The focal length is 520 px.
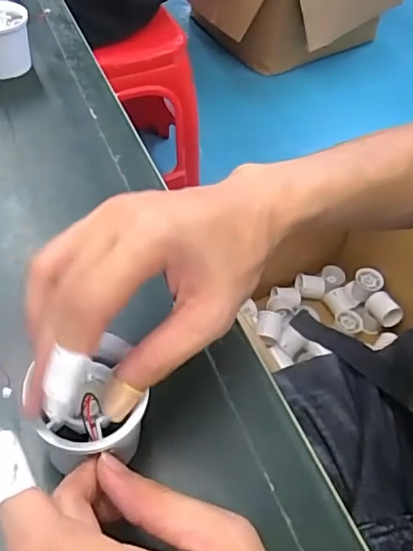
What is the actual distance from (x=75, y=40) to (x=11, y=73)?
8.6cm

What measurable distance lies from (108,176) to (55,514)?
269 millimetres

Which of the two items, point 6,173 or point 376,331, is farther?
point 376,331

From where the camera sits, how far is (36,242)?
33.8cm

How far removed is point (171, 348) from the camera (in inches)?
9.18

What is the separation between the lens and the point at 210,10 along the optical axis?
1.573 metres

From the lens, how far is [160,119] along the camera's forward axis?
1.436 metres

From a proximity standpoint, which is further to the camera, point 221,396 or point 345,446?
point 345,446

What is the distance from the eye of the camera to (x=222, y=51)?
170.6 cm

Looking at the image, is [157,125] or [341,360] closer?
[341,360]

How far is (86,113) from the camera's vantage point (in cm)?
44.1

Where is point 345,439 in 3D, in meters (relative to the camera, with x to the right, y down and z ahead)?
(0.105, 0.123, 0.434)

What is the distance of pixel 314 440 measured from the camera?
443mm

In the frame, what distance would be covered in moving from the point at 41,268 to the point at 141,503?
0.104 m

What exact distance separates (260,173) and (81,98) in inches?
9.80

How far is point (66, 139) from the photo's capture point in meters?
0.418

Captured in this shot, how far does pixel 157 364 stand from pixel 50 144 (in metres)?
0.255

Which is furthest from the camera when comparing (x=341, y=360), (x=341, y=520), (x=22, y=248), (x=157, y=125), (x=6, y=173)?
(x=157, y=125)

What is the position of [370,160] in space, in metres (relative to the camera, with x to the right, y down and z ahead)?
(0.099, -0.071, 0.318)

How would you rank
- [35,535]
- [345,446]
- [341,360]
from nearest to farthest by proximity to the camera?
[35,535]
[345,446]
[341,360]

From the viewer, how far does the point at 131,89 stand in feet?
3.359

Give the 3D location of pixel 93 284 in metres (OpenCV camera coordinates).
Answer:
(-0.044, 0.003, 0.200)

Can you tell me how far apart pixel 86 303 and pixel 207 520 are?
0.308 feet
